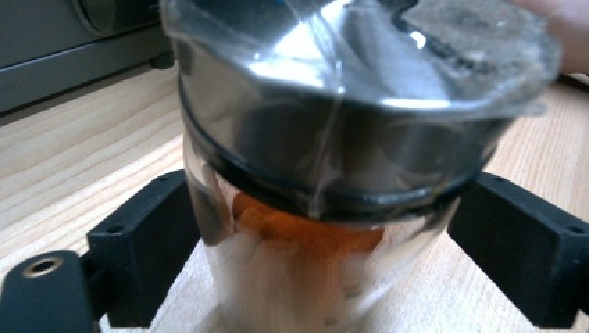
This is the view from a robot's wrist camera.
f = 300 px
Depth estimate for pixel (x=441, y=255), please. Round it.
13 centimeters
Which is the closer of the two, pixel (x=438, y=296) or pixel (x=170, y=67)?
Pixel (x=438, y=296)
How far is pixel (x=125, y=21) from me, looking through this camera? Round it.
17 centimeters
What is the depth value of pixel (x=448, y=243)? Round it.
13 centimeters
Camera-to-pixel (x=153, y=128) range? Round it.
16 centimeters
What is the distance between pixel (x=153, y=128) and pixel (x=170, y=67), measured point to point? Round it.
6 centimeters
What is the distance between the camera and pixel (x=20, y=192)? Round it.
13 centimeters
